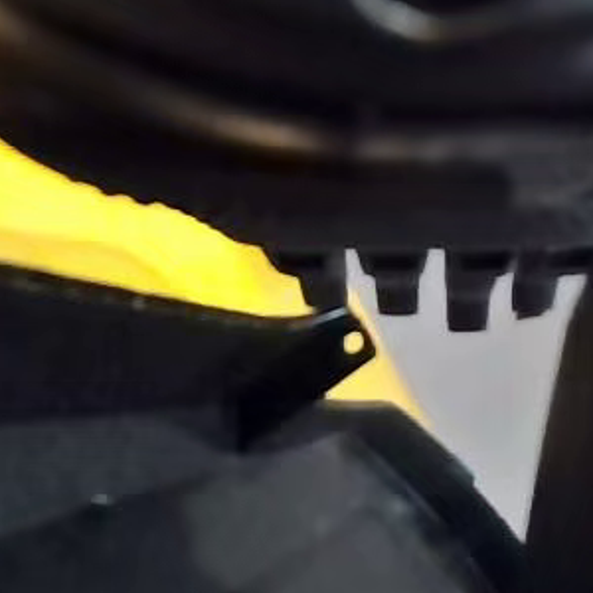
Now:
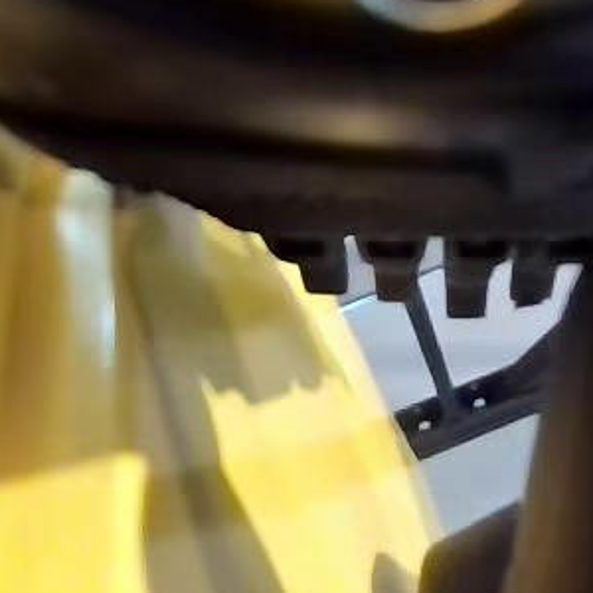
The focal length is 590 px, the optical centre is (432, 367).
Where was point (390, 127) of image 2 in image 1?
moved
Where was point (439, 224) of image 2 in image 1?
on the gripper
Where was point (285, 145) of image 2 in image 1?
on the gripper
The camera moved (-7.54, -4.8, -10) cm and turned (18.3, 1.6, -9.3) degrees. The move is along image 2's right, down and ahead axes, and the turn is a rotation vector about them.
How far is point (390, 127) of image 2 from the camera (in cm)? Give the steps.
In image 1: it moved, so can't triangulate
Depth ≈ 5.1 cm
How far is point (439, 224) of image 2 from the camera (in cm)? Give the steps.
In image 1: it moves with the camera, so can't triangulate
Depth ≈ 6.5 cm
